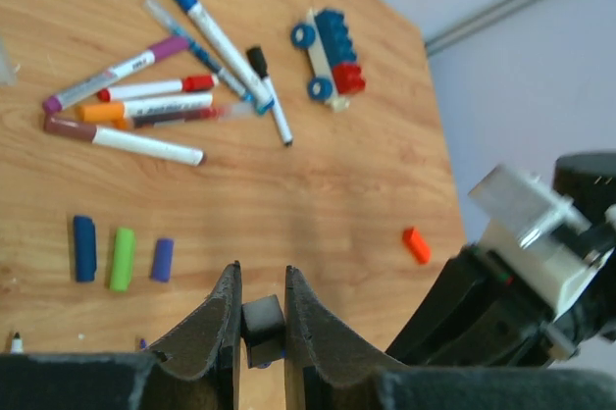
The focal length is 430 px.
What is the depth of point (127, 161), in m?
0.307
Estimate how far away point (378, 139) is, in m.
0.582
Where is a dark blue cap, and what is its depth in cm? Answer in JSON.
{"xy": [163, 257], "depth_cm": 30.2}
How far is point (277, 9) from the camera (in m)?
0.482
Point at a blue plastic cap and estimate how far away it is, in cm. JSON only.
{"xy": [81, 222], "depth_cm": 26.5}
